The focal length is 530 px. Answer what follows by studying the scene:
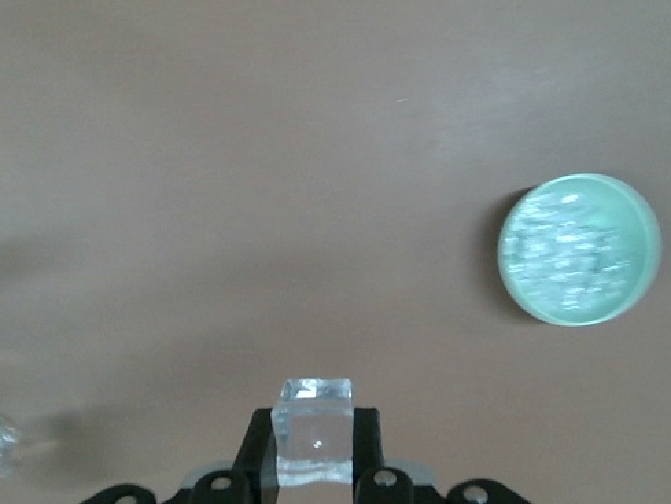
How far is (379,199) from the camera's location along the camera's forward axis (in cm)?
51.3

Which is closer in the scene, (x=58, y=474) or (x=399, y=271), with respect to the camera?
(x=399, y=271)

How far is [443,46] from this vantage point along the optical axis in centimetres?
49.3

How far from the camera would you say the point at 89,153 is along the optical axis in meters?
0.519

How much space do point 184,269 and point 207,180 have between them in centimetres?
9.1

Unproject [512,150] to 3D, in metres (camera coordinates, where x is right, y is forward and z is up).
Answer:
(0.170, 0.502, 0.097)

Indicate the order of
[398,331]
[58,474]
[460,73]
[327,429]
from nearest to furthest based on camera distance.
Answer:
[327,429] → [460,73] → [398,331] → [58,474]

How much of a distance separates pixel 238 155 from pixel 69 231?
185 mm

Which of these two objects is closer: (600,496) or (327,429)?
(327,429)

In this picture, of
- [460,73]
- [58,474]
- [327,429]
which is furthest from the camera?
[58,474]

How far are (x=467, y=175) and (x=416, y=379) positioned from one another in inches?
8.21

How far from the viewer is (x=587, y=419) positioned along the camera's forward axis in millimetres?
531

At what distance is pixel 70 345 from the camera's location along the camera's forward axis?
54.3cm

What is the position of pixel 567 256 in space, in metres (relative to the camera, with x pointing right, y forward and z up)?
(0.216, 0.488, -0.004)

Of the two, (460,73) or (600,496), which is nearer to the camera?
(460,73)

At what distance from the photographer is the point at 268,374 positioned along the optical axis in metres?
0.538

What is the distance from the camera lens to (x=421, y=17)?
0.491 meters

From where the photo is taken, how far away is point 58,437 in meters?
0.556

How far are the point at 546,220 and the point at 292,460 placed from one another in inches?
16.21

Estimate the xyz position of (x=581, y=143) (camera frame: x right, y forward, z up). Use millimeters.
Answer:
(235, 498, 104)

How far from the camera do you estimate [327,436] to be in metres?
0.140

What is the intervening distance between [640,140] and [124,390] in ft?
1.858

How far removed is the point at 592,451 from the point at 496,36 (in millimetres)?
424
